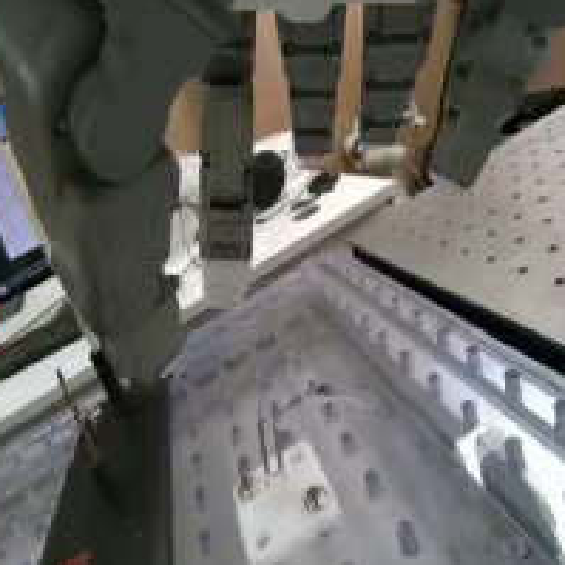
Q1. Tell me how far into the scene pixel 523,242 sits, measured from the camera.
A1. It's 26.1 cm away.

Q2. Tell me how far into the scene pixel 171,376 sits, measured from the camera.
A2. It's 31.6 cm away.

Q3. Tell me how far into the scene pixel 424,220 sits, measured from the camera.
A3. It's 35.9 cm away.

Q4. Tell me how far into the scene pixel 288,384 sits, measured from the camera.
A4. It's 24.3 cm away.

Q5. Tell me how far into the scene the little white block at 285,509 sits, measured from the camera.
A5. It's 16.1 cm away.

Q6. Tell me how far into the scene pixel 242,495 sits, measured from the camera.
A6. It's 17.5 cm away.

